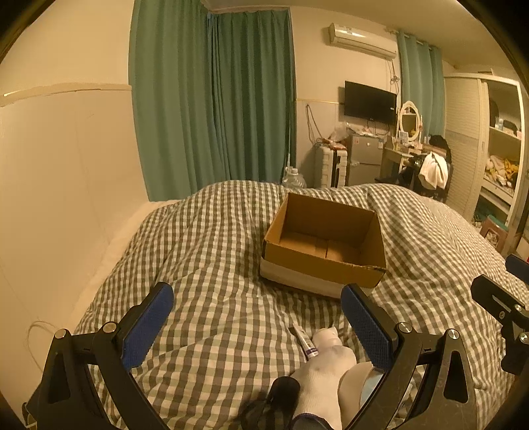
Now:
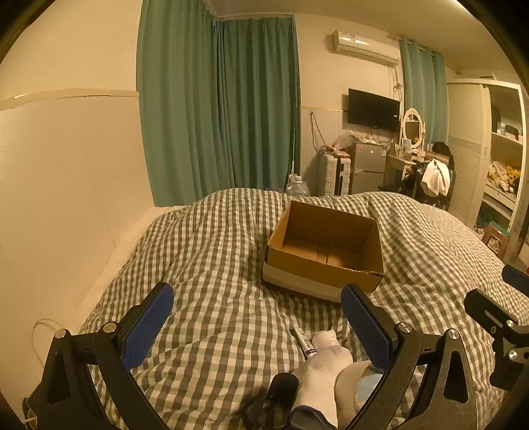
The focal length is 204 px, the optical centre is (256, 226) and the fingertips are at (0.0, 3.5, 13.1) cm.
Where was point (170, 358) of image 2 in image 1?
[164, 362]
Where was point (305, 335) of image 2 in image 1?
[305, 333]
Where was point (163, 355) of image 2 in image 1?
[157, 359]
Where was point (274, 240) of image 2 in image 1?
[271, 235]
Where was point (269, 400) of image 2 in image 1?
[269, 404]
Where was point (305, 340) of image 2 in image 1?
[305, 338]
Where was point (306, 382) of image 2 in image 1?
[308, 386]
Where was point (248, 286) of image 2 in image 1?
[245, 284]
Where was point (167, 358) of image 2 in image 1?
[161, 362]
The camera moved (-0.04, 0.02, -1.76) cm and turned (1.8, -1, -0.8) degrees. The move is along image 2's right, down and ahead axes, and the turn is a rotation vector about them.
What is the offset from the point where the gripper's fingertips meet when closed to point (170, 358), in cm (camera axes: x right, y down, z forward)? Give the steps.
Match in image 1: (164, 362)
Lens distortion: too large to triangulate
Depth ≈ 19.2 cm
Right of the camera ≈ -10.4 cm
Down from the camera ≈ 15.8 cm
From the fingertips = (right, down, depth) - fingertips = (-10.4, 15.8, 19.2) - (0.0, 3.5, 13.1) = (-10.4, 12.3, 6.1) cm
Would the fingertips close on that exact spot? no
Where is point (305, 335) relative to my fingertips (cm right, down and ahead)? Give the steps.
Match in image 1: (305, 333)
Lens distortion: too large to triangulate
Depth ≈ 29.6 cm
Right of the camera ≈ 8.1 cm
Down from the camera ≈ 17.9 cm
From the fingertips = (right, down, depth) - fingertips = (8.1, 17.9, 29.6) - (0.0, 3.5, 13.1) = (8.1, 14.4, 16.5) cm
Would the fingertips close on that exact spot? no
